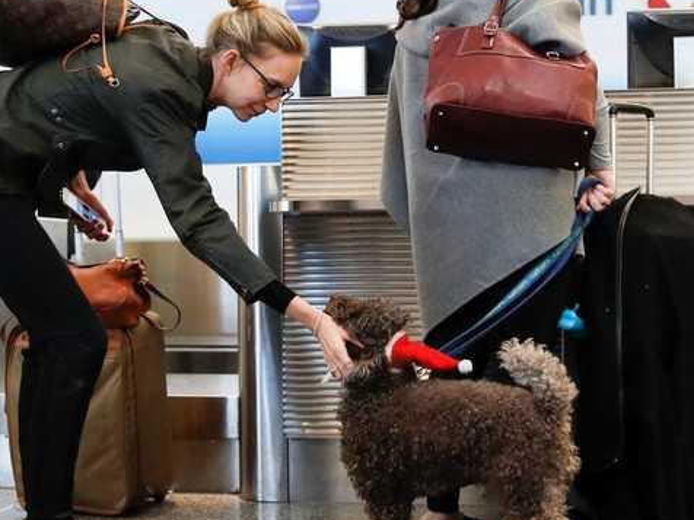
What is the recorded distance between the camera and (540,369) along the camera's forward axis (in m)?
2.04

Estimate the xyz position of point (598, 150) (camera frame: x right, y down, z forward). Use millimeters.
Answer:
(533, -232, 2322)

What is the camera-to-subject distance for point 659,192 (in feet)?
10.4

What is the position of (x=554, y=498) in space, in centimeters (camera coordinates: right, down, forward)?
(39, 45, 204)

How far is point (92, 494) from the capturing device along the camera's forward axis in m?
3.19

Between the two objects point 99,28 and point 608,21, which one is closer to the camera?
point 99,28

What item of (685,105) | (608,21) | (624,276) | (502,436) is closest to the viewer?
(502,436)

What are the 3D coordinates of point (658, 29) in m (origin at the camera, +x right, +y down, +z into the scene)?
(0.95, -0.71, 3.36)

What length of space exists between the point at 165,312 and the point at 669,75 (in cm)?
343

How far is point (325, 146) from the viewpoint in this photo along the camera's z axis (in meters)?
3.31

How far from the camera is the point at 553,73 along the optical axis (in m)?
2.14

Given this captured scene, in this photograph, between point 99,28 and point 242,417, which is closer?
point 99,28

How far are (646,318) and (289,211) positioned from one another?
1.19 metres

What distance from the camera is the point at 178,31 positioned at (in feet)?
7.75

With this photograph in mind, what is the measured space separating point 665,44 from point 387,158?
130 centimetres

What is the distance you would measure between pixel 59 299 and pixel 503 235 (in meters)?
0.97

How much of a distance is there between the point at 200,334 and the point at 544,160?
13.3ft

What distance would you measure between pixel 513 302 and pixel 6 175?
111 cm

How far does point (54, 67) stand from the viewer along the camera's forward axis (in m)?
2.26

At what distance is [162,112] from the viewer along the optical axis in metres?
2.15

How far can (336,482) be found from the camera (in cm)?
338

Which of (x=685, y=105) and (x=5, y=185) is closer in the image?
(x=5, y=185)

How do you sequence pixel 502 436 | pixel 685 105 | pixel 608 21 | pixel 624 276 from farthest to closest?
1. pixel 608 21
2. pixel 685 105
3. pixel 624 276
4. pixel 502 436
